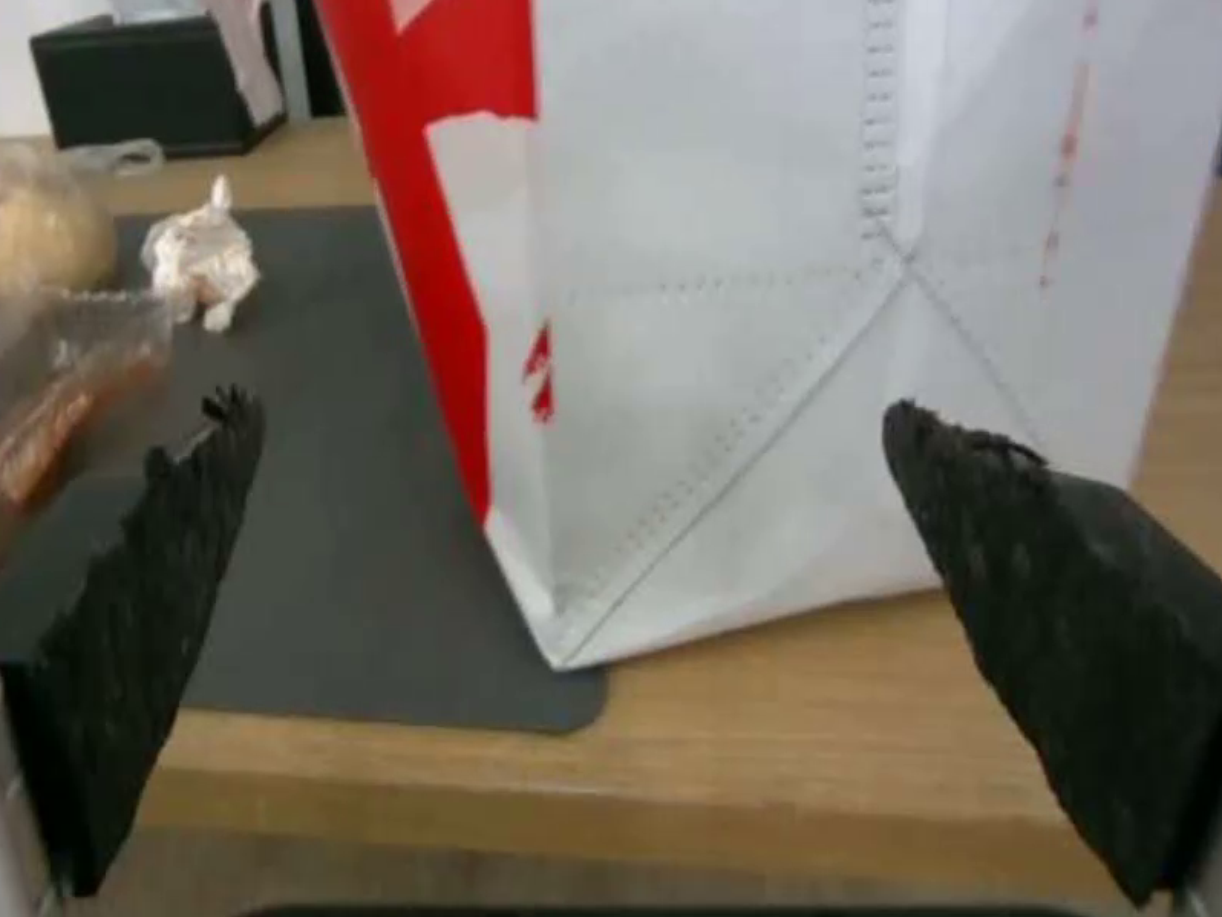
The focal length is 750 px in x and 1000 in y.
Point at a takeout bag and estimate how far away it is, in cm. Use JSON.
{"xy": [757, 156], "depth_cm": 19.1}
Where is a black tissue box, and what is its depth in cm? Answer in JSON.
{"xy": [135, 80], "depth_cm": 73.4}
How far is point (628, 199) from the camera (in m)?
0.20
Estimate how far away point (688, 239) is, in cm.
19.7
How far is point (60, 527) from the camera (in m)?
0.09
